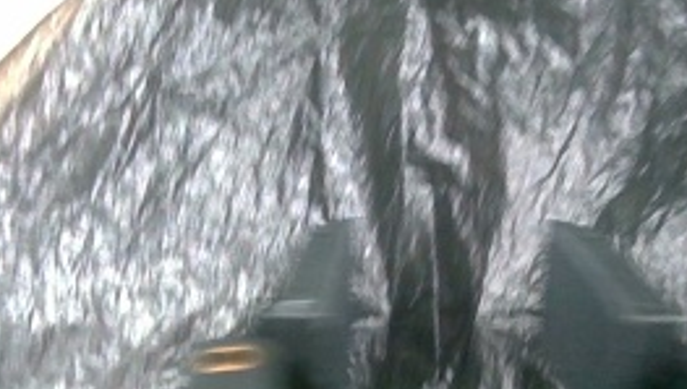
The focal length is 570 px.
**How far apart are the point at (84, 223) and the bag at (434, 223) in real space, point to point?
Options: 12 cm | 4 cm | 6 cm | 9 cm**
9 cm

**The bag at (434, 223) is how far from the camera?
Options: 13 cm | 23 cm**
13 cm

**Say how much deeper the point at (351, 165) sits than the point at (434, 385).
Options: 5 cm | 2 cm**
2 cm

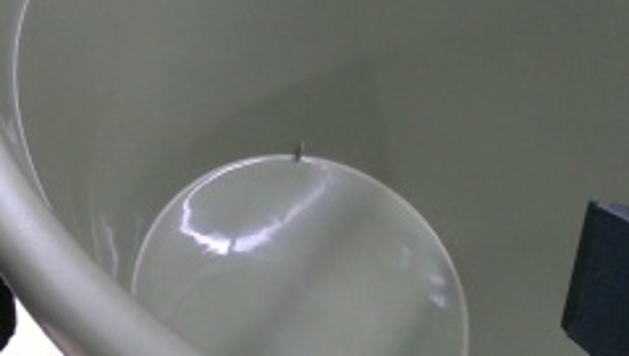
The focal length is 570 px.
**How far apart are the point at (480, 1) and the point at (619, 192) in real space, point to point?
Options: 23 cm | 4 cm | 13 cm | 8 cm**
8 cm

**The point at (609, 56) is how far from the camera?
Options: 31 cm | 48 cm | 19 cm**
19 cm

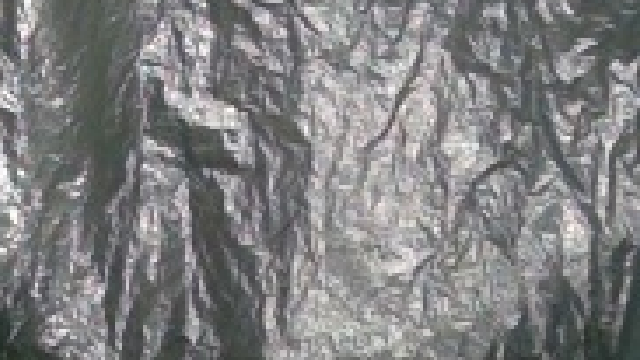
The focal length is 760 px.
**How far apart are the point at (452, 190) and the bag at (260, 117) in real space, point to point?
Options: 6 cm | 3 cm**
3 cm

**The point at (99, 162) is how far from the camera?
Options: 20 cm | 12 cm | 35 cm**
12 cm

